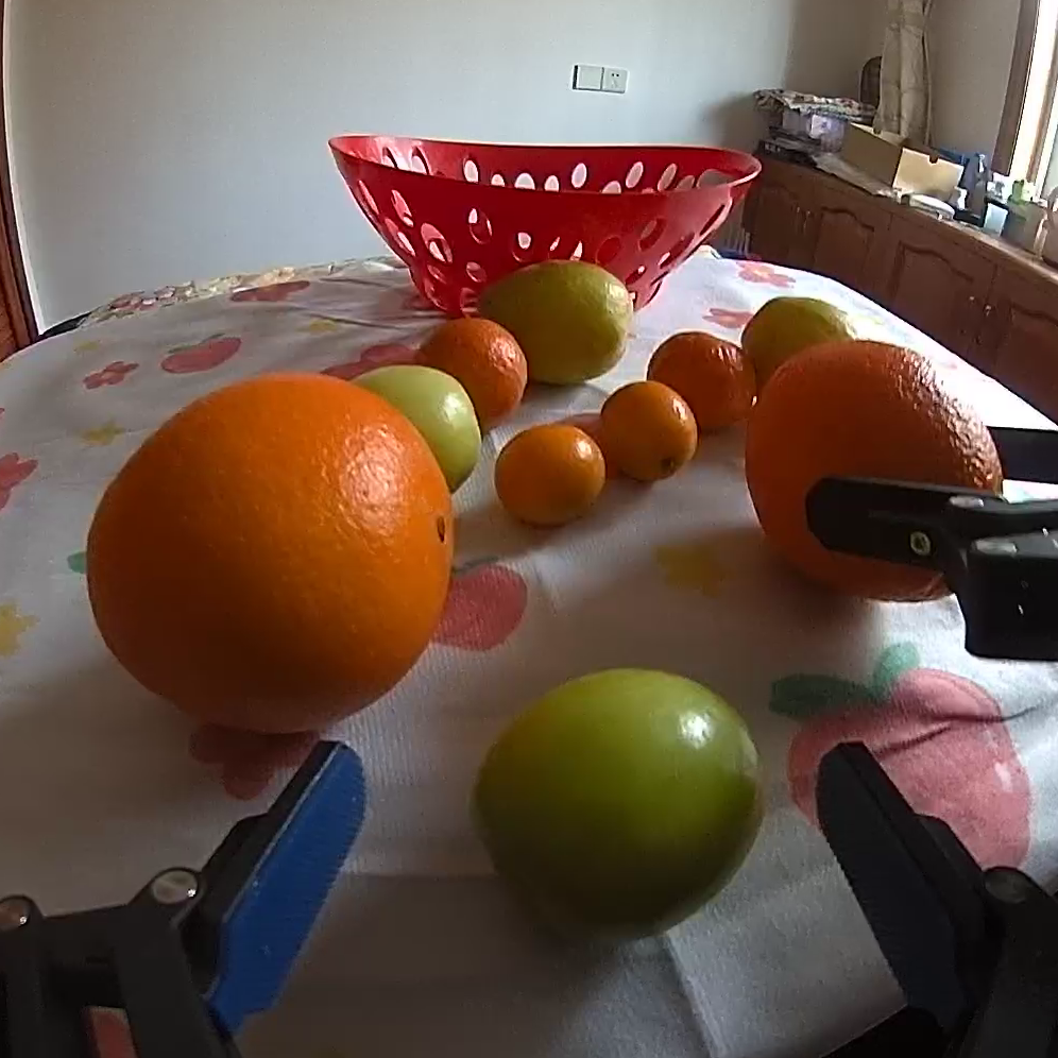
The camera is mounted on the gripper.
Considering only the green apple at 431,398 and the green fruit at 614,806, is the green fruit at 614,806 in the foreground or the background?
the foreground

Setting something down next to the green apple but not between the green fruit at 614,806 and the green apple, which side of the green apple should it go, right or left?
left

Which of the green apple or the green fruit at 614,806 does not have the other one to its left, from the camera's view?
the green apple

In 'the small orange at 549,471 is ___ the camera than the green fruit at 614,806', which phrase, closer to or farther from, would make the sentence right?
farther from

